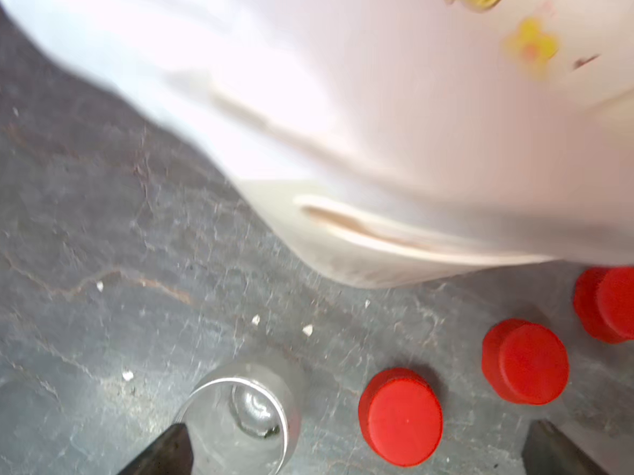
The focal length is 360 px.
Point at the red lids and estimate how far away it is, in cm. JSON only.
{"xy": [400, 416], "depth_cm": 29.8}
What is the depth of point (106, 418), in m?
0.309
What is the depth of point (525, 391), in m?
0.311
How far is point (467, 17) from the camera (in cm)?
24.1
